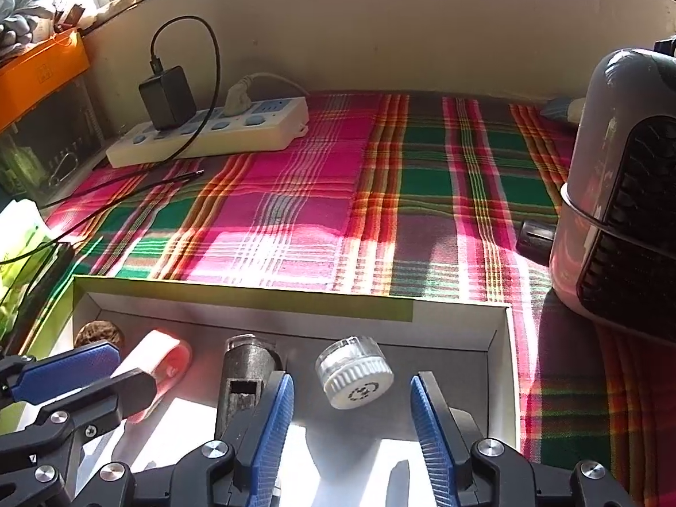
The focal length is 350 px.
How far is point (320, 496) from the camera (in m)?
0.122
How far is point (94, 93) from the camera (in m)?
0.382
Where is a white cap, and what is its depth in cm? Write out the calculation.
Pixel: (354, 381)
Edge pixels: (321, 388), (384, 356)
Size in pixels = sqrt((384 - 321)^2 + (388 - 356)^2) = 71 px
Actual size: about 2.6 cm
Depth = focal length * actual size / size in pixels = 350 * 2.6 / 71 = 12.8 cm
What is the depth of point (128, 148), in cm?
33.5
